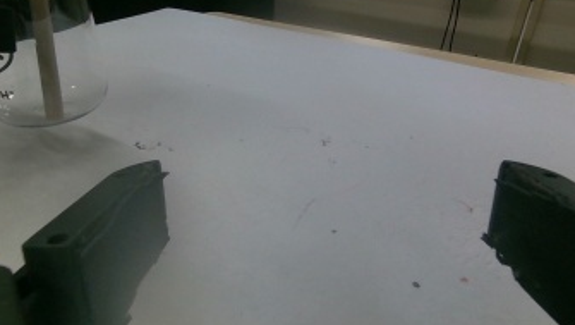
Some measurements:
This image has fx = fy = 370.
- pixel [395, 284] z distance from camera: 6.5 inches.
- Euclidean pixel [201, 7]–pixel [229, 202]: 41.9 inches.
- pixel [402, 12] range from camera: 56.0 inches.
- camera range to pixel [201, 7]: 44.4 inches.
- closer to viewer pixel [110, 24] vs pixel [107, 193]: Pixel [107, 193].
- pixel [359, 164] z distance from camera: 9.5 inches.
